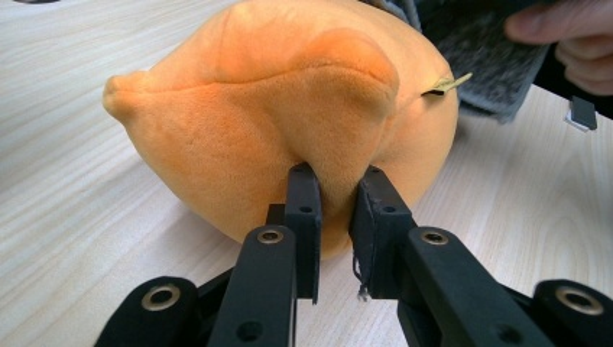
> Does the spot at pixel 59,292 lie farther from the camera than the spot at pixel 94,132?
No.
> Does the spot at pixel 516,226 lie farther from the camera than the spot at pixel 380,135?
Yes.
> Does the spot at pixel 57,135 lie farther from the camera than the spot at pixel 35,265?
Yes.
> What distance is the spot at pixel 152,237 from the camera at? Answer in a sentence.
It's roughly 6.1 inches from the lens.
